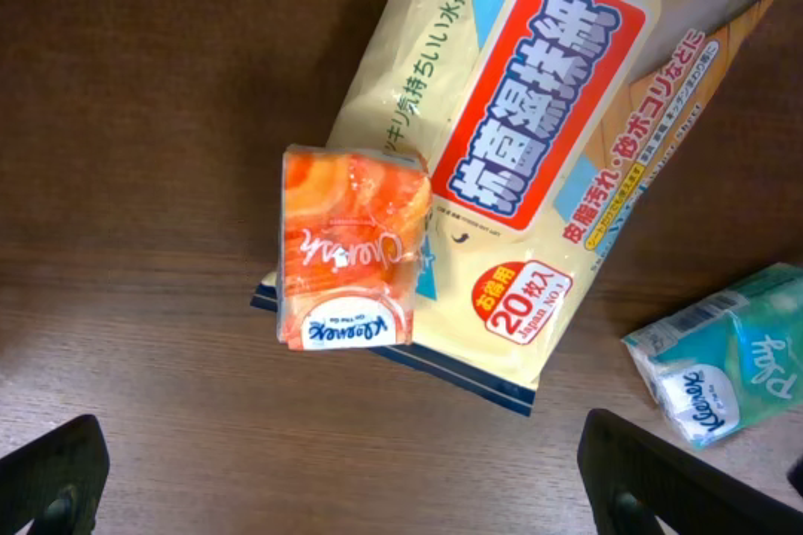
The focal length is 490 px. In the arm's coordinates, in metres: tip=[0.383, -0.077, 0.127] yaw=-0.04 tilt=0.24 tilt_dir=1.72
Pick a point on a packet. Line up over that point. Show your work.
Packet: at (726, 357)
Where the gripper would land: (355, 308)
Offset right in the image ≈ 0.155 m
Offset up in the image ≈ -0.025 m
Image right, in the arm's axes = (cos(yaw), sin(yaw)) = (cos(-0.04), sin(-0.04)) = (0.999, -0.040)
Image up, in the arm's axes = (-sin(yaw), cos(yaw)) = (0.040, 0.999)
Move = offset right · image right + offset up · image up = 0.155 · (0.999, -0.040) + (-0.025) · (0.040, 0.999) = (0.154, -0.031) m
Goal = tip + move = (0.383, -0.077) + (0.154, -0.031) = (0.537, -0.108) m
Distance to move = √(0.154² + (-0.031)²) = 0.157 m
Lined up before the move (within 0.02 m)? 0.157 ≥ 0.02, so no
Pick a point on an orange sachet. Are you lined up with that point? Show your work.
Orange sachet: at (356, 195)
Where the gripper would land: (355, 308)
Offset right in the image ≈ 0.000 m
Offset up in the image ≈ 0.042 m
Image right, in the arm's axes = (cos(yaw), sin(yaw)) = (cos(-0.04), sin(-0.04)) = (0.999, -0.040)
Image up, in the arm's axes = (-sin(yaw), cos(yaw)) = (0.040, 0.999)
Move = offset right · image right + offset up · image up = 0.000 · (0.999, -0.040) + 0.042 · (0.040, 0.999) = (0.002, 0.042) m
Goal = tip + move = (0.383, -0.077) + (0.002, 0.042) = (0.385, -0.035) m
Distance to move = √(0.002² + 0.042²) = 0.042 m
Lined up (within 0.02 m)? 0.042 ≥ 0.02, so no
